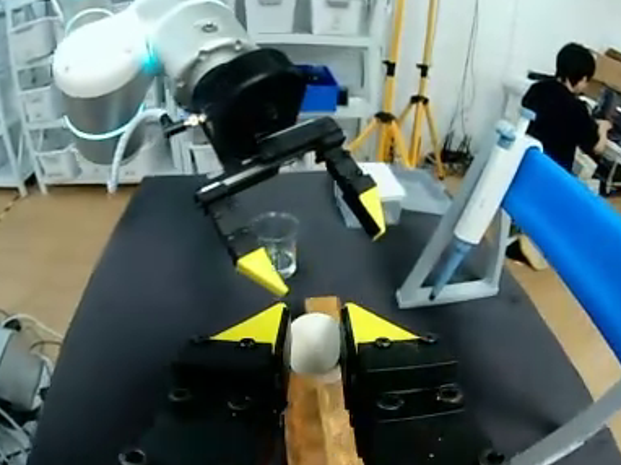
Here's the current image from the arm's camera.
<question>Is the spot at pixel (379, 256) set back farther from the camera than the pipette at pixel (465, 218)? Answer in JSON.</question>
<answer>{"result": true}</answer>
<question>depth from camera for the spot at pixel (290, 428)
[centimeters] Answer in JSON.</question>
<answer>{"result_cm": 31.3}</answer>
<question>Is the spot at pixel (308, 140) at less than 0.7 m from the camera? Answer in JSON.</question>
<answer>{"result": true}</answer>
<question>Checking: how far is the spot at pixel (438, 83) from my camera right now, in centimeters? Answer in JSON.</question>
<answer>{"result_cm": 228.1}</answer>
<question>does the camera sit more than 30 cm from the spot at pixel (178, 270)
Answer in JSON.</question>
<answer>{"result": true}</answer>
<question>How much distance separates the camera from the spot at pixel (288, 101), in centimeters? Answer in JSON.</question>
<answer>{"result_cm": 23.4}</answer>
